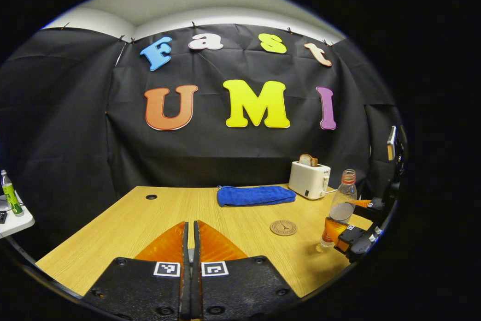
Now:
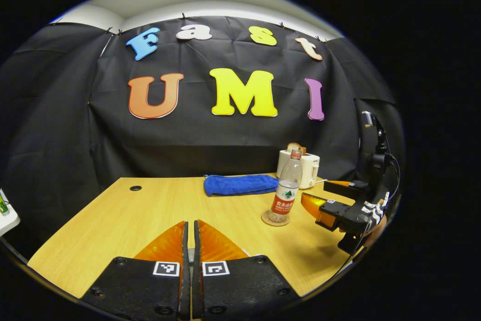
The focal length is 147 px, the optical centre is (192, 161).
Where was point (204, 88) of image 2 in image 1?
[218, 100]
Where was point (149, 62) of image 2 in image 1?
[164, 73]
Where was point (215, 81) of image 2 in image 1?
[228, 93]
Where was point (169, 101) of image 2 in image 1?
[185, 113]
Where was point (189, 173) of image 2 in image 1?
[203, 184]
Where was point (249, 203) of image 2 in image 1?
[259, 213]
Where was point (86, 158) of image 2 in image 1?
[103, 166]
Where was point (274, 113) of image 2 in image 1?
[286, 124]
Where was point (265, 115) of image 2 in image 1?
[277, 126]
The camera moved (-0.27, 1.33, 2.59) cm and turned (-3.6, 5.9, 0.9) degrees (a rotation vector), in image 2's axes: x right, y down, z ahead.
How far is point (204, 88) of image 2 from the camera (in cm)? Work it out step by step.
Match in image 1: (218, 100)
Lens distortion: too large to triangulate
Estimated depth: about 64.7 cm
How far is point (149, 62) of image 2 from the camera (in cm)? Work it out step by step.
Match in image 1: (164, 73)
Lens distortion: too large to triangulate
Estimated depth: about 65.7 cm
